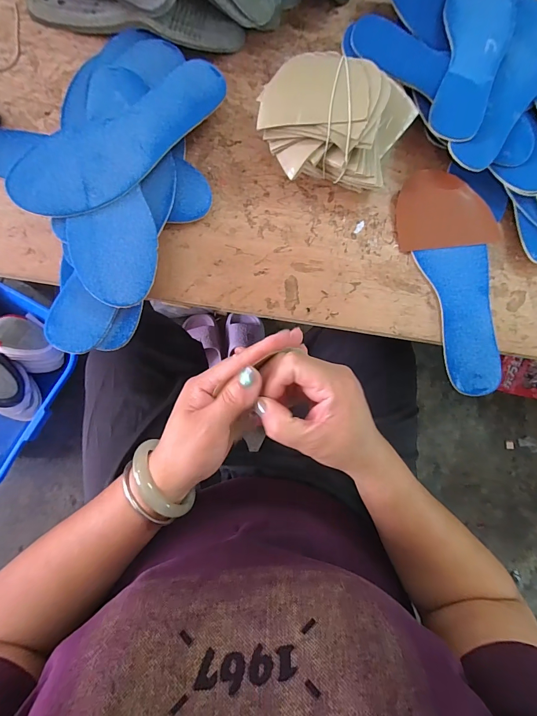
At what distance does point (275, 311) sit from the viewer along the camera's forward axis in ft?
1.22

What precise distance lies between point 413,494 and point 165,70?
483 millimetres

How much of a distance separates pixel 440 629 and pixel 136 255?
443 millimetres

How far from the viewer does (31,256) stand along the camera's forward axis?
0.35 meters

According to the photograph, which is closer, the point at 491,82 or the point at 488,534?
the point at 491,82

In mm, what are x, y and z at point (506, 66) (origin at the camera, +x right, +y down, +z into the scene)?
(271, -330, 388)

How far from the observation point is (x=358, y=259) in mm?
391

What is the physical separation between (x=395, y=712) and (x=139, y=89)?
1.692 ft

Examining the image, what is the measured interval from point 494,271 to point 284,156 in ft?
0.92

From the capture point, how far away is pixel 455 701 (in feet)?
0.56

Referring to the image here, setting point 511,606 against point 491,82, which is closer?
point 511,606

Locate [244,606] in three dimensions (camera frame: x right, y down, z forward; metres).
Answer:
(-0.014, 0.143, 0.197)

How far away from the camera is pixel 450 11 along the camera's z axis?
1.324 ft

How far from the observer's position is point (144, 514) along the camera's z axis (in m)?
0.28

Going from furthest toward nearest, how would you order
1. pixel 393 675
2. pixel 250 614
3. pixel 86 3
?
pixel 86 3, pixel 250 614, pixel 393 675

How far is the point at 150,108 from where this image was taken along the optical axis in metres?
0.35

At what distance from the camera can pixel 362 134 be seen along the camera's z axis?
34.2 centimetres

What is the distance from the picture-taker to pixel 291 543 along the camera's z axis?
0.29 m

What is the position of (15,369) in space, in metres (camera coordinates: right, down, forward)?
(-0.654, 0.029, 0.884)

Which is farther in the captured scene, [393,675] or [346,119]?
[346,119]

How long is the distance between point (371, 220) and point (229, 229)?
6.57 inches

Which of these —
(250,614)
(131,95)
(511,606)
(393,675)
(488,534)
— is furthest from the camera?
(488,534)

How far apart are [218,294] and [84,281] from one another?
5.01 inches
